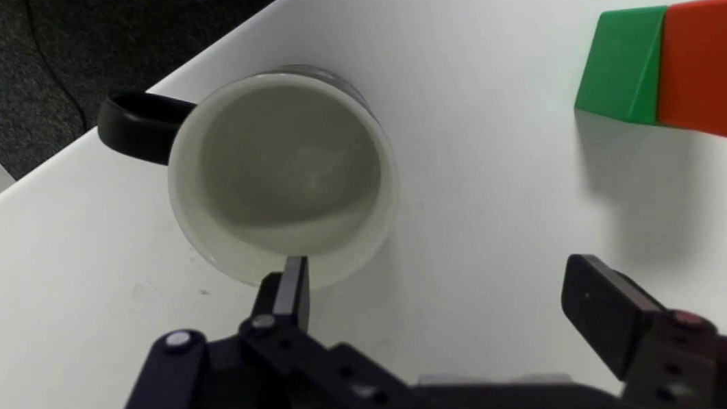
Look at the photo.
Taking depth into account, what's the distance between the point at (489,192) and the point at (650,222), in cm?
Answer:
About 10.2cm.
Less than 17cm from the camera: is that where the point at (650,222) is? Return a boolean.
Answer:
false
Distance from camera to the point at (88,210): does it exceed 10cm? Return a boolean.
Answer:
true
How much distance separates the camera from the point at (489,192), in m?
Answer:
The camera is 0.283m from the point at (489,192).
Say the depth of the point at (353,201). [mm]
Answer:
I'd estimate 269mm.
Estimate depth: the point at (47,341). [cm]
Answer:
Roughly 30.1cm from the viewpoint.
